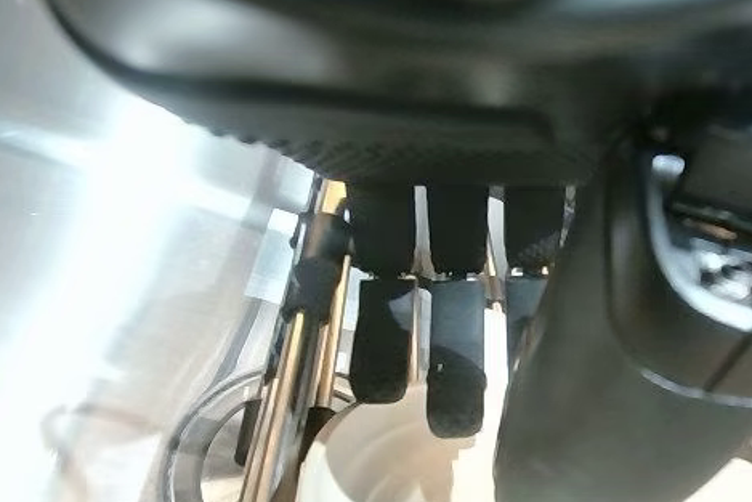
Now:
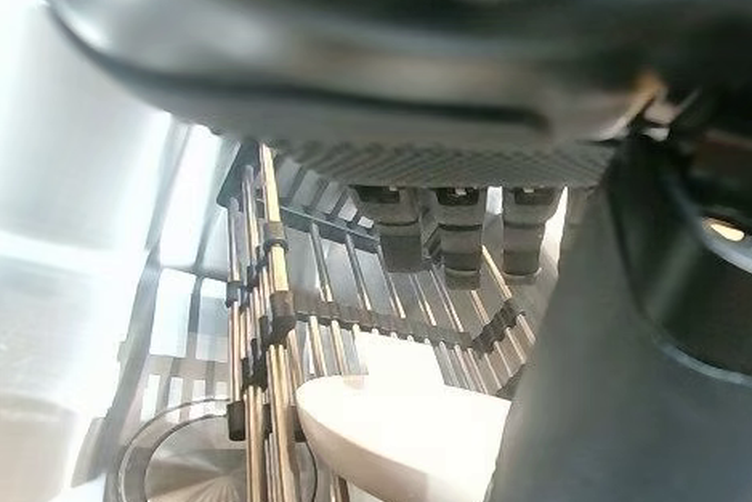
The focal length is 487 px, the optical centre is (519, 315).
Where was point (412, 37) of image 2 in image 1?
moved
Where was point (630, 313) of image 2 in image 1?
on the gripper
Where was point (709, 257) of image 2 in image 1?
on the gripper
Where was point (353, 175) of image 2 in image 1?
on the gripper
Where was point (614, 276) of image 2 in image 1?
on the gripper
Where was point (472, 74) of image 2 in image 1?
moved
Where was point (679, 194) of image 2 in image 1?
on the gripper
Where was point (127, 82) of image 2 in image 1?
on the gripper
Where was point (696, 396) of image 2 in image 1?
on the gripper
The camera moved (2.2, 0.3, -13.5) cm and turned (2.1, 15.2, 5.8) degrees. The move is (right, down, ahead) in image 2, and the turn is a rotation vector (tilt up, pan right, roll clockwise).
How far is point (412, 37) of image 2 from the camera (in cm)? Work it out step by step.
Same point in image 1: it moved, so can't triangulate
Estimated depth ≈ 4.7 cm
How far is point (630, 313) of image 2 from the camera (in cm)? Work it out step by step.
Same point in image 1: it moves with the camera, so can't triangulate
Estimated depth ≈ 5.2 cm
